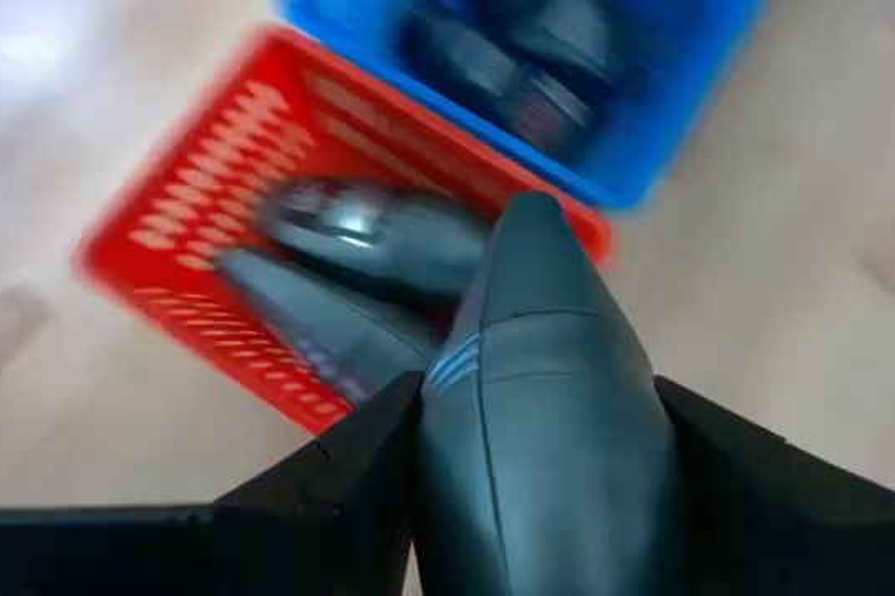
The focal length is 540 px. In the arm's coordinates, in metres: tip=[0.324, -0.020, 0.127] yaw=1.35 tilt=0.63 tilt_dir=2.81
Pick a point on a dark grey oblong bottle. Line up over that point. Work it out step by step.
Dark grey oblong bottle: at (539, 398)
Where the gripper would land: (533, 397)
Error right in the image: about -0.004 m
Error up in the image: about -0.003 m
Image right, in the arm's axes = (cos(yaw), sin(yaw)) = (cos(1.35), sin(1.35)) = (0.219, 0.976)
Image up, in the arm's axes = (-sin(yaw), cos(yaw)) = (-0.976, 0.219)
Move = error right * image right + error up * image up = -0.004 * (0.219, 0.976) + (-0.003) * (-0.976, 0.219) = (0.002, -0.005) m
New position = tip + move = (0.324, -0.020) + (0.002, -0.005) = (0.326, -0.025) m
Distance to move = sqrt(0.002^2 + (-0.005)^2) = 0.005 m
Already lined up (within 0.02 m)? 0.005 < 0.02, so yes
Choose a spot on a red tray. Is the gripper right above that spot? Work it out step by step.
Red tray: at (198, 232)
Where the gripper would land: (533, 397)
Error right in the image: about -0.116 m
Error up in the image: about 0.073 m
Image right, in the arm's axes = (cos(yaw), sin(yaw)) = (cos(1.35), sin(1.35)) = (0.219, 0.976)
Image up, in the arm's axes = (-sin(yaw), cos(yaw)) = (-0.976, 0.219)
Move = error right * image right + error up * image up = -0.116 * (0.219, 0.976) + 0.073 * (-0.976, 0.219) = (-0.097, -0.097) m
New position = tip + move = (0.324, -0.020) + (-0.097, -0.097) = (0.227, -0.117) m
Distance to move = sqrt((-0.097)^2 + (-0.097)^2) = 0.137 m
Lined up (within 0.02 m)? 0.137 >= 0.02, so no
